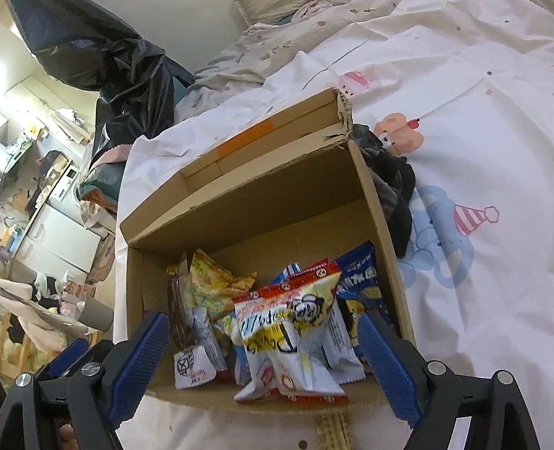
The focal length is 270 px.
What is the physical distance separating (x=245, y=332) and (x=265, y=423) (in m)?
0.141

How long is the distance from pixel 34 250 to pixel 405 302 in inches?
106.88

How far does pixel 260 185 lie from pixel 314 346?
0.139 meters

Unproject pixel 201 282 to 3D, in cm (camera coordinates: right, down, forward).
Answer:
(-8.4, 6.3, 28.6)

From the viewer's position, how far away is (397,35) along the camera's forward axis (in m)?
0.446

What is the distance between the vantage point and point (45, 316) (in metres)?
0.982

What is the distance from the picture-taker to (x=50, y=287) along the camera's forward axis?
1636mm

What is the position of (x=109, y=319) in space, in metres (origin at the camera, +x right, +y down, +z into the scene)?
(-1.111, 0.615, 1.453)

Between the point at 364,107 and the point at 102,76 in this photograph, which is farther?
the point at 102,76

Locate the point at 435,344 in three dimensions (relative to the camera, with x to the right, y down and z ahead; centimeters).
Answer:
(14.0, 10.0, 18.6)

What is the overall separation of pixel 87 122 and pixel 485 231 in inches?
145.45

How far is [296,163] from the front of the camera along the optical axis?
20.6 cm

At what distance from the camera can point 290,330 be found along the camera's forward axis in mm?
158

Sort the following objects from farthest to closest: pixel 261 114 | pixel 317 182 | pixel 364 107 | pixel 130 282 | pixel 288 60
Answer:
pixel 288 60
pixel 261 114
pixel 364 107
pixel 130 282
pixel 317 182

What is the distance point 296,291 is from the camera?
18.3cm

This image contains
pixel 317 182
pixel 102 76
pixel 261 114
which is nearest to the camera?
pixel 317 182

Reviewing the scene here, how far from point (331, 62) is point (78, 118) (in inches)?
126.84

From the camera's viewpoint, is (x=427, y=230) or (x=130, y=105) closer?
(x=427, y=230)

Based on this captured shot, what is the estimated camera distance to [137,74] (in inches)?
29.14

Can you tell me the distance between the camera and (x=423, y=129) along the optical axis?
0.309 meters

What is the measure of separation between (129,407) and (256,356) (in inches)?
4.53

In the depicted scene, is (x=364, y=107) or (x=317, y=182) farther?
(x=364, y=107)

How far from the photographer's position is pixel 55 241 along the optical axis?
189.8 cm
